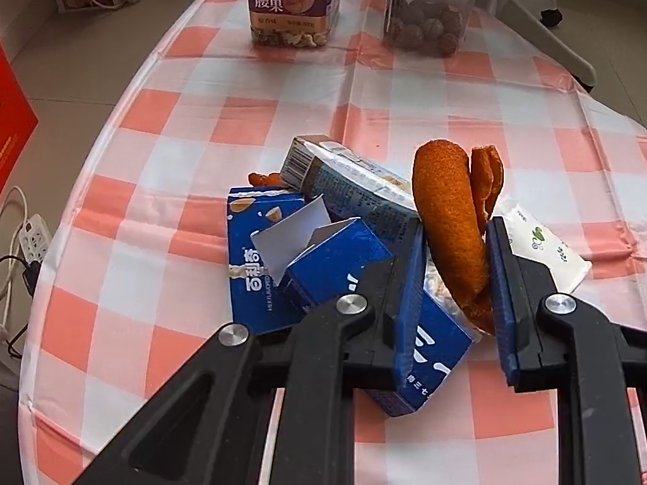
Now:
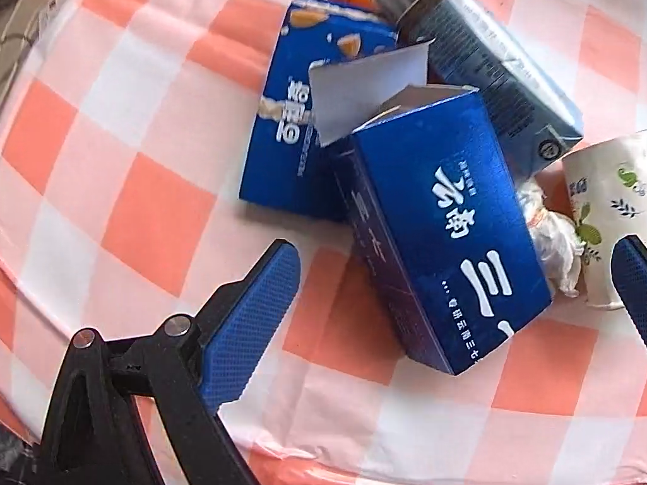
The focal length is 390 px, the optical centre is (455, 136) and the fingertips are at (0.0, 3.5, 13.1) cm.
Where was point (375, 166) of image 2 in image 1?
[308, 284]
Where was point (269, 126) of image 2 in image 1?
[239, 283]
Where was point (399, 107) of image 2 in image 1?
[313, 244]
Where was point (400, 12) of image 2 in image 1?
[299, 182]
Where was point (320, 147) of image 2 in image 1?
[277, 287]
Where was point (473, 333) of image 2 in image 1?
[416, 377]
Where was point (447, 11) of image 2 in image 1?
[327, 172]
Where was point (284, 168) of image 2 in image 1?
[259, 309]
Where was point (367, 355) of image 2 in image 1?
[361, 424]
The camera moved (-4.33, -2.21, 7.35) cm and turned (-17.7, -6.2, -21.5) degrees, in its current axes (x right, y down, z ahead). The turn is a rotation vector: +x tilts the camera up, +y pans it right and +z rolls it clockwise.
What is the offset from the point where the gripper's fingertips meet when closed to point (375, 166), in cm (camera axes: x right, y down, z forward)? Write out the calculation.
Match in image 1: (308, 284)
Lens distortion: too large to triangulate
Estimated depth ≈ 13.6 cm
Right of the camera = (x - centre x) · depth / focal length = (375 - 455) · 13.6 / 390 = -2.8 cm
Down from the camera = (y - centre y) · depth / focal length = (166 - 136) · 13.6 / 390 = 1.0 cm
Offset = (right, down, depth) - fingertips = (-2.8, 1.0, 13.6) - (0.0, 3.5, 13.1) = (-2.8, -2.5, 0.5) cm
If I closed now, would that point be between the fingertips? no
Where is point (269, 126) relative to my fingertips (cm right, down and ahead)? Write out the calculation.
Match in image 1: (239, 283)
Lens distortion: too large to triangulate
Estimated depth ≈ 16.1 cm
Right of the camera ≈ -8.4 cm
Down from the camera ≈ -0.4 cm
Offset = (right, down, depth) - fingertips = (-8.4, -0.4, 16.1) - (0.0, 3.5, 13.1) = (-8.4, -3.9, 3.0) cm
If I closed now, would that point be between the fingertips? no
